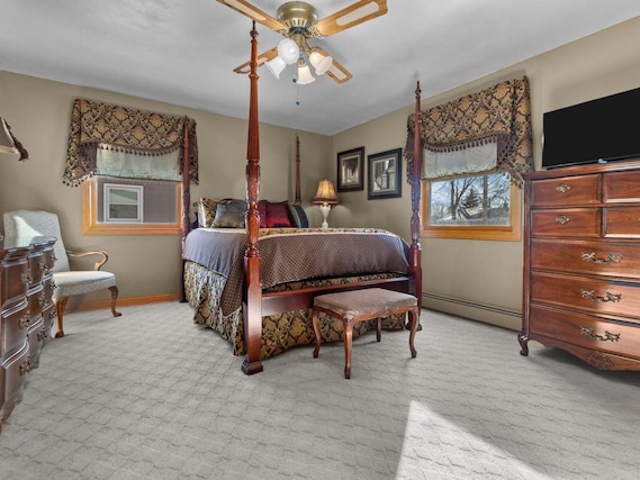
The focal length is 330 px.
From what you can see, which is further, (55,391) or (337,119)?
(337,119)

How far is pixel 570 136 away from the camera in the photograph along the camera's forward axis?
2416 mm

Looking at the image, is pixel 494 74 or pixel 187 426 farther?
pixel 494 74

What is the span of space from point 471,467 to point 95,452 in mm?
1549

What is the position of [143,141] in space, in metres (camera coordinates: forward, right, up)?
(3.88, -2.05, 1.15)

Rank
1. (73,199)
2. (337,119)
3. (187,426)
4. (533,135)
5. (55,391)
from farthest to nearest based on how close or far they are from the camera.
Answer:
(337,119)
(73,199)
(533,135)
(55,391)
(187,426)

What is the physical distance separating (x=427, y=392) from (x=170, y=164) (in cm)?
377

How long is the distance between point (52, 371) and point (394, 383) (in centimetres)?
219

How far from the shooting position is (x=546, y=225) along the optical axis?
228 cm

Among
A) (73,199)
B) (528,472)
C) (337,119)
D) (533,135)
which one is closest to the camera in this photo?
(528,472)

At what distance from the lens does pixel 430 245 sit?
3.87 metres

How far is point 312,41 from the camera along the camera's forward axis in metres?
2.74

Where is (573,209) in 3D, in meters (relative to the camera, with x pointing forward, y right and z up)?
(2.15, 1.66, 0.20)

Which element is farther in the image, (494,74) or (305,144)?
(305,144)

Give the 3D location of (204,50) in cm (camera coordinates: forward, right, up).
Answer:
(285, -99, 163)

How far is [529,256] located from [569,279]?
0.29m

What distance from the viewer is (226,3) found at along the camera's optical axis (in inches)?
75.2

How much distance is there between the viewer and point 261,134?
484 cm

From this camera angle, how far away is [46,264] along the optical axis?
206cm

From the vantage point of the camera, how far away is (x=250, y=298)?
219cm

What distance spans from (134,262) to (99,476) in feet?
10.1

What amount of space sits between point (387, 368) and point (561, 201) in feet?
5.32

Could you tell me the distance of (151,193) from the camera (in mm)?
4099
